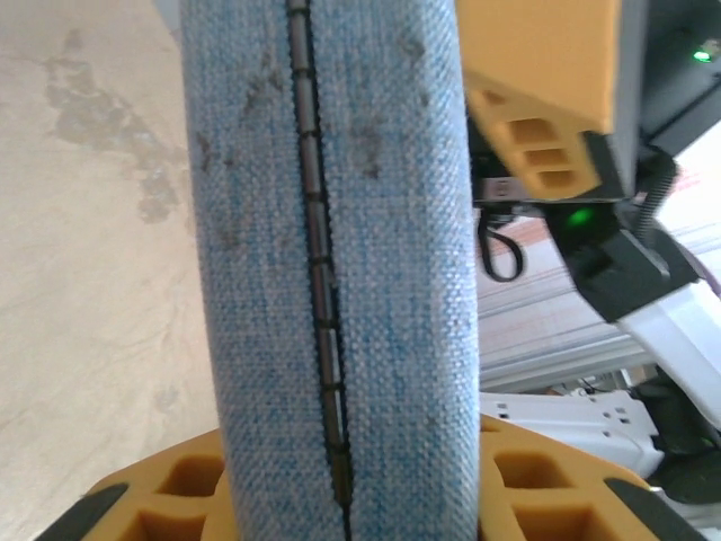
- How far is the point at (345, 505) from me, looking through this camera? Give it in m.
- 0.051 metres
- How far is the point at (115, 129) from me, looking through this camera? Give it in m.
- 0.382 metres
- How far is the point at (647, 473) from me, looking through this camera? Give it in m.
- 0.341 metres
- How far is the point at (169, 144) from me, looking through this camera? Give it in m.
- 0.444 metres
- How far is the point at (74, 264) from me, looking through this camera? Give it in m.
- 0.304 metres
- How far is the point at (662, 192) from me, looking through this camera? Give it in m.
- 0.202 metres
